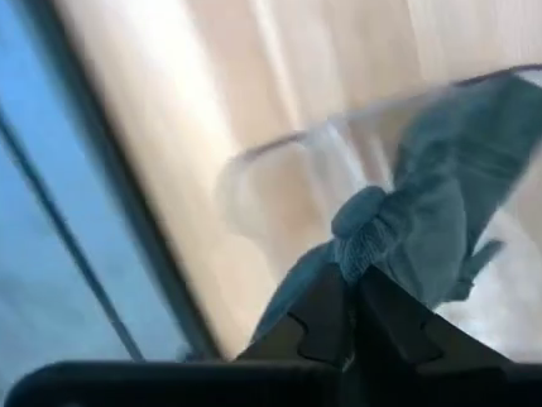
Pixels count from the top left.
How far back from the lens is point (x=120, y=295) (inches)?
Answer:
17.1
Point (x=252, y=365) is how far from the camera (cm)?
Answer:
3.5
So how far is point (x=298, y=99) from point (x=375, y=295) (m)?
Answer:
0.226
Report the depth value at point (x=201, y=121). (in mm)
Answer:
323
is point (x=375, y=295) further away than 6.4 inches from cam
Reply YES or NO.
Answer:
NO.
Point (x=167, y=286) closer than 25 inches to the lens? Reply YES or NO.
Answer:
YES.
